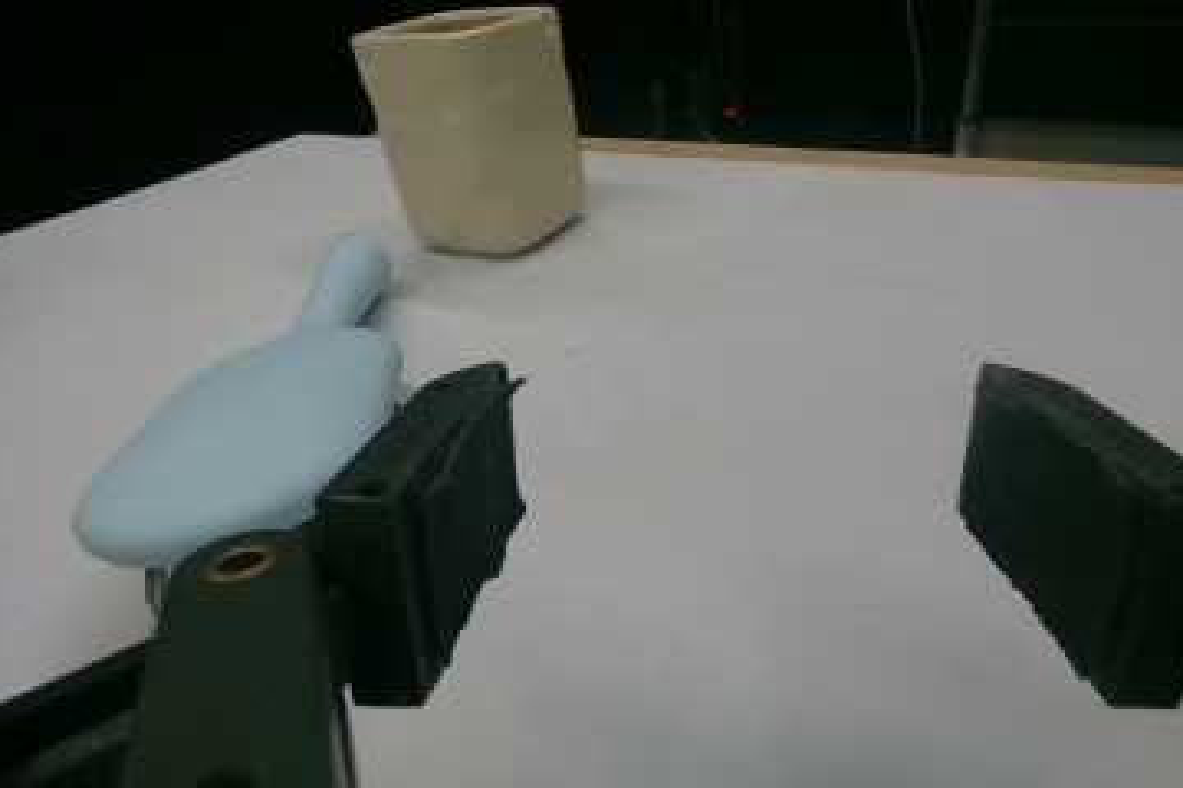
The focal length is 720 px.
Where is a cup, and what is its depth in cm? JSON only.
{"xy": [478, 126], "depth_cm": 32.6}
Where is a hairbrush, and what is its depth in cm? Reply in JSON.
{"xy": [251, 431], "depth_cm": 18.2}
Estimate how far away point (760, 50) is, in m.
1.748
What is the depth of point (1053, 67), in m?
1.417
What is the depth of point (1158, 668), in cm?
7.2
